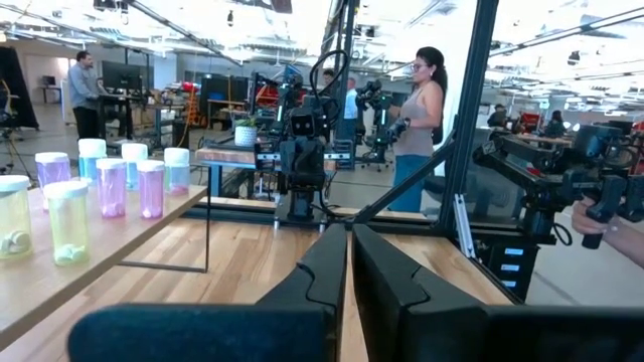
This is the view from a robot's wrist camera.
From where the picture was taken, point [504, 56] is about 4.2 meters away.
The camera sees point [300, 203] at a depth of 0.8 meters.
Measured point to point, point [624, 43] and point [367, 64] are 3.1 meters apart.
In camera coordinates, point [624, 43] has a depth of 3.9 meters.
The picture puts point [367, 64] at a depth of 4.4 meters.
